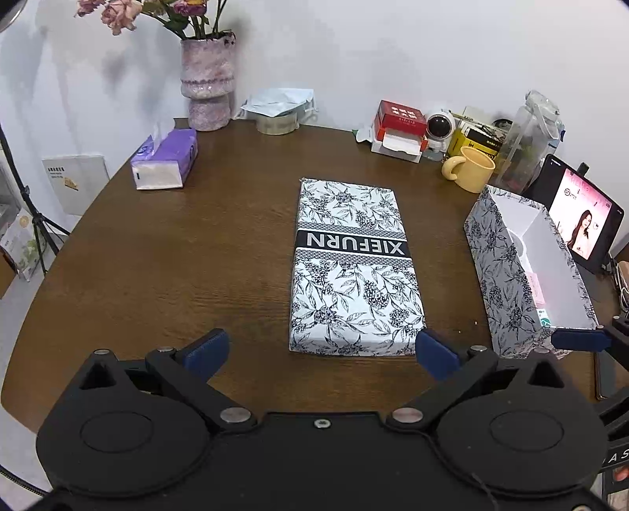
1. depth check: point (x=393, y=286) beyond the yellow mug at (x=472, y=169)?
no
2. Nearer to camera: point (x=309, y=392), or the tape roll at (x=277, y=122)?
point (x=309, y=392)
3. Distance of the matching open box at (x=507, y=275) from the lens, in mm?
351
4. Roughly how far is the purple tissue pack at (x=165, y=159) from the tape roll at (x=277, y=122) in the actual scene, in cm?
28.9
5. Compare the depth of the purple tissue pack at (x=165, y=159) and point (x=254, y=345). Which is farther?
purple tissue pack at (x=165, y=159)
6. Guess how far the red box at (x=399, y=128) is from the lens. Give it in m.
0.597
